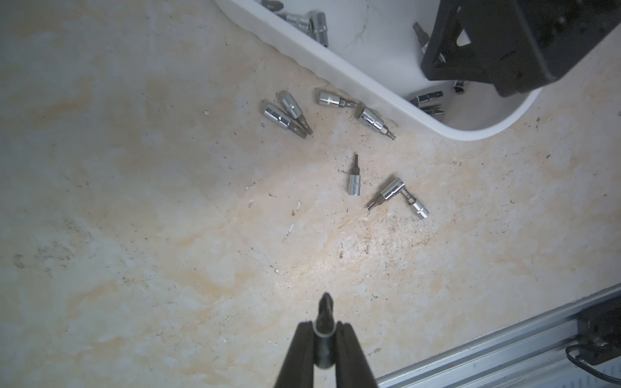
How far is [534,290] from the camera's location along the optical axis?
244 millimetres

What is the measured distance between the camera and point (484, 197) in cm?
21.5

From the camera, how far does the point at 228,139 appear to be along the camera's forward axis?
0.183 metres

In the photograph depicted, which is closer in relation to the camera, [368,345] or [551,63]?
[551,63]

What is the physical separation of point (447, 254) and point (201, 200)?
0.244 meters

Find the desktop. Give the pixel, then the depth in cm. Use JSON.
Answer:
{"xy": [134, 235], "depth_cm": 19.1}

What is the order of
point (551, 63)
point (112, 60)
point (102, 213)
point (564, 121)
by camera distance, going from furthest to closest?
point (564, 121) > point (102, 213) > point (112, 60) > point (551, 63)

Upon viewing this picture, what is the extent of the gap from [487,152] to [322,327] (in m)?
0.221

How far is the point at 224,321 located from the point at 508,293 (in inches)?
12.07

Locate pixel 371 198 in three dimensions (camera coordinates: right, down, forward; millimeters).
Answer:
(53, -2, 205)

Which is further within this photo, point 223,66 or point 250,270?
point 250,270

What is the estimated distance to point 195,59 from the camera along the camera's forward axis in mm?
169

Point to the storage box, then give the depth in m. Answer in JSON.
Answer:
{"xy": [336, 64], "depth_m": 0.118}

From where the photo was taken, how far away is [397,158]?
0.653 ft

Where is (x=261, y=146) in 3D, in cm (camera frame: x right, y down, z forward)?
(-4.6, -4.4, 18.6)

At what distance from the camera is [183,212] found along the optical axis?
191 millimetres

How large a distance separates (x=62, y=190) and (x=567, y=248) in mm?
493

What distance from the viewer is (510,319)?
9.82 inches

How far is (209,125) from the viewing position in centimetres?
17.9
